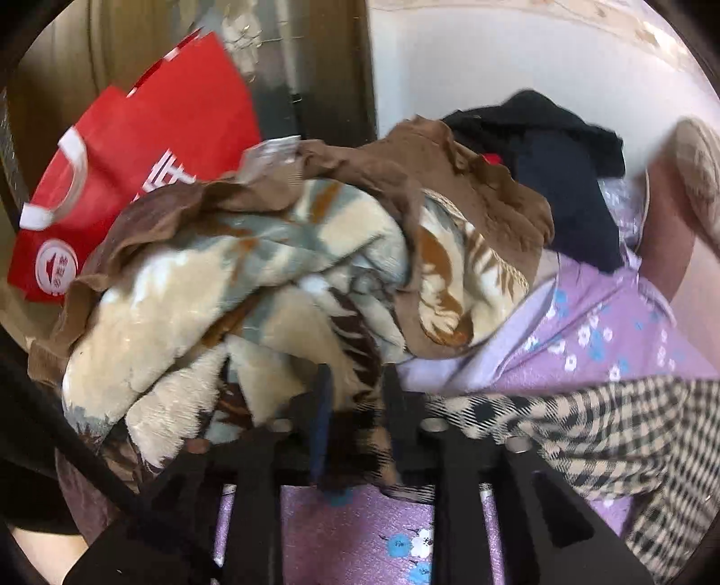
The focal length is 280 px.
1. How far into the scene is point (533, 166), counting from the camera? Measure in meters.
0.322
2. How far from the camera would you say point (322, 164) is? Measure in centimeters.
16.5
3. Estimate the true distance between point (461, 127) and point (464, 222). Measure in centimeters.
26.1
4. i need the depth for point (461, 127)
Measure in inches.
15.6
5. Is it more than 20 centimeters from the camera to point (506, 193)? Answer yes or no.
yes
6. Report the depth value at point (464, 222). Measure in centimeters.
27.9
